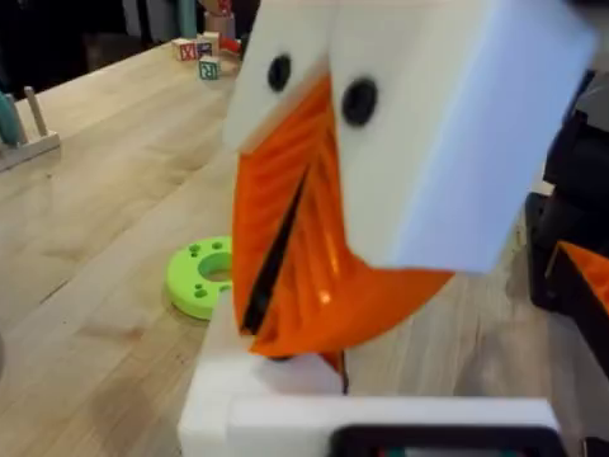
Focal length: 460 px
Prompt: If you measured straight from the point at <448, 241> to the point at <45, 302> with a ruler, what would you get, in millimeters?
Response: 373 mm

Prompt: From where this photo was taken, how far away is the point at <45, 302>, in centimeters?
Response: 38 cm

